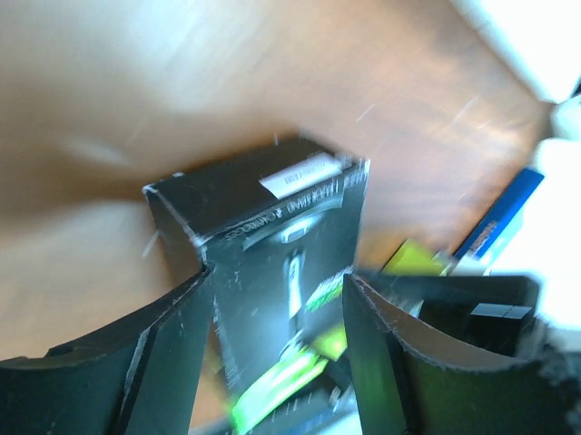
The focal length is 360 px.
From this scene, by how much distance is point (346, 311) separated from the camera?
135 mm

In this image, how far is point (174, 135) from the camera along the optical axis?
0.540ft

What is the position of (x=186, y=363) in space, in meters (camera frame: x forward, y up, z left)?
(0.110, -0.045, 0.034)

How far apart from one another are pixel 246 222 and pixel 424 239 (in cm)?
33.8

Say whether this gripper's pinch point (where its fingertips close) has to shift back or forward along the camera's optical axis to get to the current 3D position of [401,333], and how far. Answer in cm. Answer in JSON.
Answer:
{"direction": "back", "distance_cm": 6.4}

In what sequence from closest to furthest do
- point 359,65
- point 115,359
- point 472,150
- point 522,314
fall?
point 115,359 → point 522,314 → point 359,65 → point 472,150

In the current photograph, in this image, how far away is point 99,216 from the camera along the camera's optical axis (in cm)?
16.1

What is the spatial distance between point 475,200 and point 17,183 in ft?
1.62

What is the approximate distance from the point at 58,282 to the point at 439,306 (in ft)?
0.70

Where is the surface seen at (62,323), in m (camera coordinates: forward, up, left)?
(0.176, -0.052, 0.118)

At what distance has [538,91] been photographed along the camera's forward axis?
1.330 ft

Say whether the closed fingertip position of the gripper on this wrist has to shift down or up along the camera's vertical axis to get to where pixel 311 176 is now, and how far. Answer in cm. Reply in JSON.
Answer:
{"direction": "up", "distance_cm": 4.5}

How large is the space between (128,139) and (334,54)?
0.12m

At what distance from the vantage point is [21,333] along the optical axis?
0.539ft

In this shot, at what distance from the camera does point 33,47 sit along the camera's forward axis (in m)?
0.12

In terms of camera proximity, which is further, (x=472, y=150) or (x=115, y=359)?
(x=472, y=150)

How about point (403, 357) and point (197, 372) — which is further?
point (197, 372)

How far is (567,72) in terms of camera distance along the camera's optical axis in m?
0.38

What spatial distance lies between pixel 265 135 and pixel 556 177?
1.678 ft

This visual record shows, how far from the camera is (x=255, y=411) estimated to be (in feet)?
0.76

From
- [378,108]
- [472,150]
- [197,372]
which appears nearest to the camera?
[197,372]

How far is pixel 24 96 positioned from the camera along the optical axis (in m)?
0.12

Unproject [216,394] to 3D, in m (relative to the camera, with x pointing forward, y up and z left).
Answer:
(0.299, -0.149, 0.068)

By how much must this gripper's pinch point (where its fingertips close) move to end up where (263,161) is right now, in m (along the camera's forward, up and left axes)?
(0.029, 0.054, 0.008)

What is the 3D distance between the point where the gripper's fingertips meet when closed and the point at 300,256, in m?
0.03

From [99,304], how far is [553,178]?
0.60 metres

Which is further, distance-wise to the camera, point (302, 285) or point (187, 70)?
point (302, 285)
